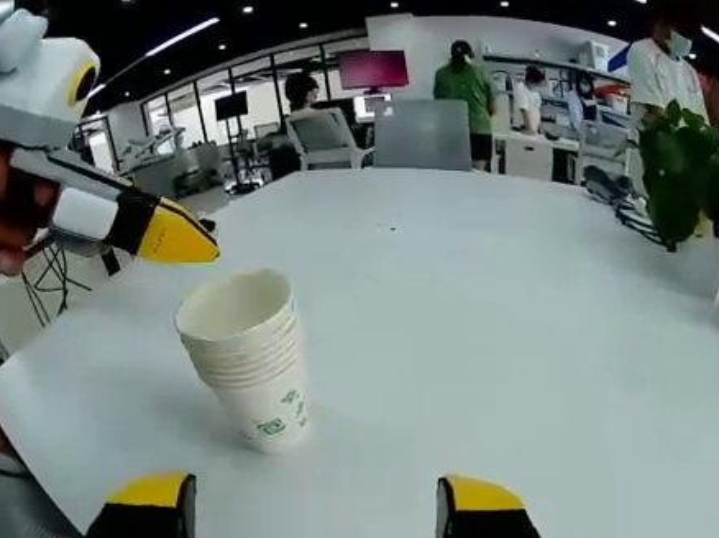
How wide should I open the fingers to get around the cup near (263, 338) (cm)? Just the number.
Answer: 6.5
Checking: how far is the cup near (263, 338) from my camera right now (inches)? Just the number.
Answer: 7.4
